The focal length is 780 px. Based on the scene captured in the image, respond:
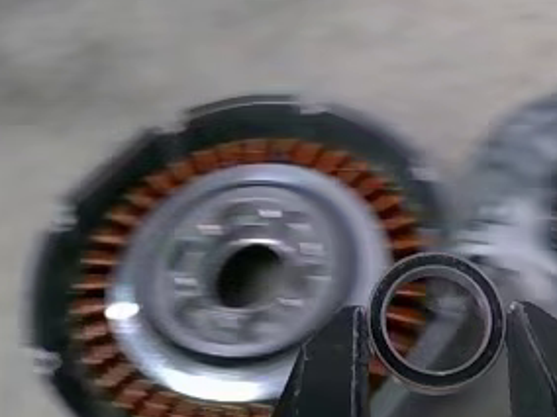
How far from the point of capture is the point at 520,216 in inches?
6.19

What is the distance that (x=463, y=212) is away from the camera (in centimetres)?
15.6

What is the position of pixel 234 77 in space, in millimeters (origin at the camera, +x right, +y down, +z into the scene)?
(-13, -39, 235)

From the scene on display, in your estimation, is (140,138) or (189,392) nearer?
(189,392)

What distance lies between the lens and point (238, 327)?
0.15 meters

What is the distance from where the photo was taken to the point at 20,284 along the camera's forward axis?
0.662ft

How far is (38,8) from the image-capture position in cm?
26.9

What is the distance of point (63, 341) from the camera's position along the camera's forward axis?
162mm

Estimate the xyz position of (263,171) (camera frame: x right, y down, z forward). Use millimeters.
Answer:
(-3, -8, 173)

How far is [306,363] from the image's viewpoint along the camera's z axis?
0.282 ft

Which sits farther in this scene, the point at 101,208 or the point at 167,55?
the point at 167,55

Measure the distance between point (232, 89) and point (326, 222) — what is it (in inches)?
3.26

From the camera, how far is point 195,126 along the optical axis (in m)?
0.18

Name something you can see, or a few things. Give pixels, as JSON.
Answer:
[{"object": "small ring", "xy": [440, 322]}]

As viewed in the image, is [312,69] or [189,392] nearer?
[189,392]

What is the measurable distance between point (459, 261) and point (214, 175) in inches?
2.90

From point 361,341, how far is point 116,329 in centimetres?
8.1

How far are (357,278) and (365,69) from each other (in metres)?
0.09
